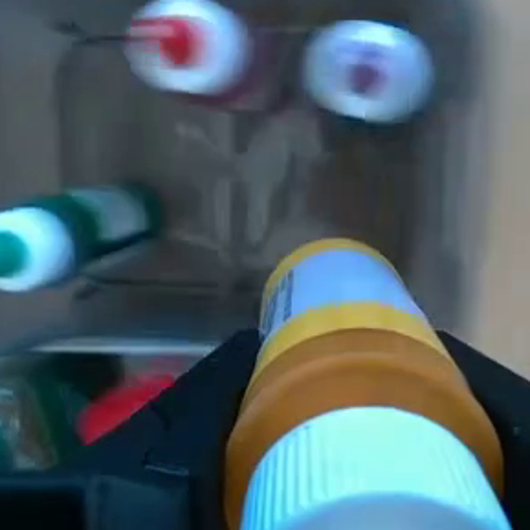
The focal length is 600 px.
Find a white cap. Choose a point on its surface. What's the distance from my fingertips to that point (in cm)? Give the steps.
Where the fingertips would meet: at (337, 357), depth ≈ 11.0 cm
White cap: at (373, 505), depth ≈ 5.3 cm
Forward = object depth - fingertip depth = 5.3 - 11.0 = -5.7 cm
Right of the fingertips ≈ -0.2 cm
Down from the fingertips ≈ 0.4 cm
Total distance = √(forward² + right² + down²) = √((-5.7)² + (-0.2)² + 0.4²) = 5.7 cm
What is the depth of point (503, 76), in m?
0.255
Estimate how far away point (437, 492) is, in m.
0.054
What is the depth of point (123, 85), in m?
0.279
